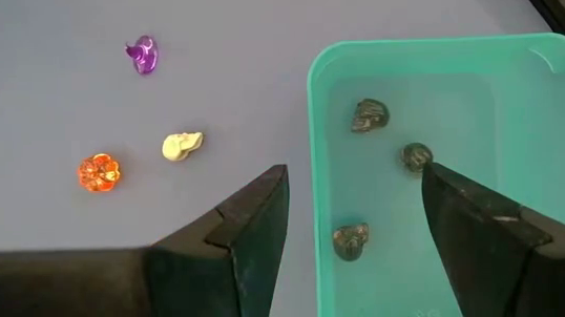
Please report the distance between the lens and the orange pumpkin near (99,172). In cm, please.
approx. 21.1 cm
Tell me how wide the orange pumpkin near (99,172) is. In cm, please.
approx. 2.6 cm
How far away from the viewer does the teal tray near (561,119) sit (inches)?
approx. 6.3 in
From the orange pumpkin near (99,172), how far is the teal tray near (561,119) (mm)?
approx. 259 mm
